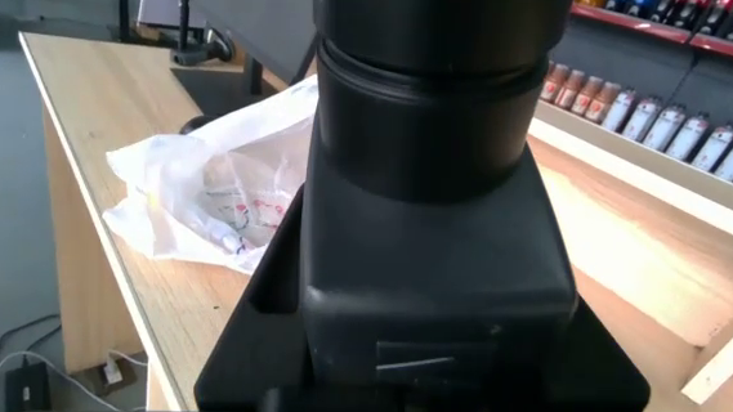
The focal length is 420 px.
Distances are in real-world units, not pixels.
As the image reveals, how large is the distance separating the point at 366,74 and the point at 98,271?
1.27 m

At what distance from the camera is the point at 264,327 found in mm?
77

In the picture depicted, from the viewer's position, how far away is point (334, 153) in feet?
0.24

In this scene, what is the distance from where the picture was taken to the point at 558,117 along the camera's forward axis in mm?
541

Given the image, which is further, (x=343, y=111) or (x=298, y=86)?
(x=298, y=86)

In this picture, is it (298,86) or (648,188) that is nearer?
(648,188)

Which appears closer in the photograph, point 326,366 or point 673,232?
point 326,366

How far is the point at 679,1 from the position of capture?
1582mm

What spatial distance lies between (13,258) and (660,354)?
1942 millimetres

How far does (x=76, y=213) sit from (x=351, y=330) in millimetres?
1157

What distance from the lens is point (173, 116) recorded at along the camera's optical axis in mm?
667

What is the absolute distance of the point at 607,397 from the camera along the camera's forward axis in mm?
66

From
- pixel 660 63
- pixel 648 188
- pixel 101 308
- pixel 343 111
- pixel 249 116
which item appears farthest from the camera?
pixel 660 63

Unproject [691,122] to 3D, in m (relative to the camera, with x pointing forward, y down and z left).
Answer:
(1.595, -0.319, -1.243)

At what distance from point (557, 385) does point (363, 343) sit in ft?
0.11

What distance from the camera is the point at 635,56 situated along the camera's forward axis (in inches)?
72.21

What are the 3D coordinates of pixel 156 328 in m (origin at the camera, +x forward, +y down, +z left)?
(0.326, 0.095, 0.162)

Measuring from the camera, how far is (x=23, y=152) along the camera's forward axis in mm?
2081

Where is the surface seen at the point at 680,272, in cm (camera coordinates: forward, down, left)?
(47.7, 7.6, -35.9)

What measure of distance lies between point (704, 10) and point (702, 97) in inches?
13.37

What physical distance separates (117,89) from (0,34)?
11.591 ft

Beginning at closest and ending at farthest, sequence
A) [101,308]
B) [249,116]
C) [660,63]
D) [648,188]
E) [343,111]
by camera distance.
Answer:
[343,111] < [648,188] < [249,116] < [101,308] < [660,63]

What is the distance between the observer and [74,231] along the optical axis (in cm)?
101.4
